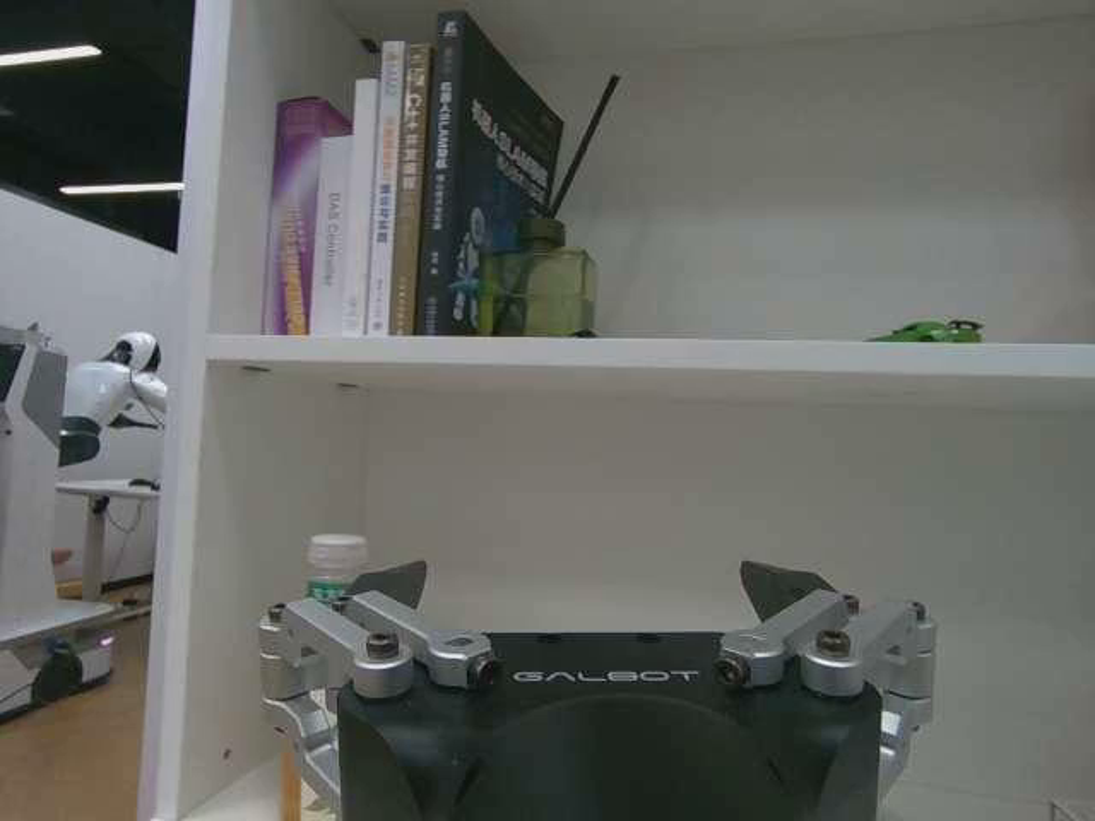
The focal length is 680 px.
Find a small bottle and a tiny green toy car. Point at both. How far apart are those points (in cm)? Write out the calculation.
Small bottle: at (538, 291), depth ≈ 54.9 cm
Tiny green toy car: at (960, 329), depth ≈ 41.6 cm
Offset across the image ≈ 26.9 cm
Depth offset = 54.9 - 41.6 = 13.3 cm
Distance = sqrt(offset across the image^2 + depth offset^2) = sqrt(26.9^2 + 13.3^2) = 30.0 cm
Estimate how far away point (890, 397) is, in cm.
51.0
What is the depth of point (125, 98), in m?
5.709
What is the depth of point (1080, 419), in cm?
55.9
